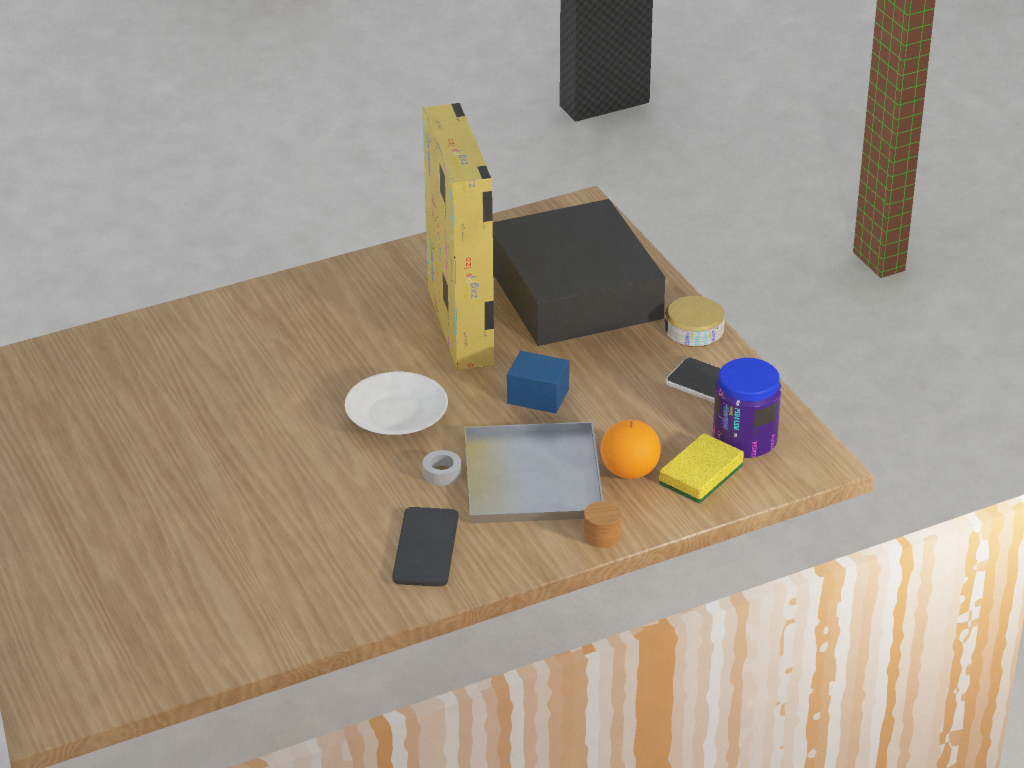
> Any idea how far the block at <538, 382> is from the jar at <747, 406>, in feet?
~1.0 ft
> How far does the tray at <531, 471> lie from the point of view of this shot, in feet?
Around 10.7 ft.
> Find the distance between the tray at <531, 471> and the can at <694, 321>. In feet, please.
It comes to 1.2 ft.
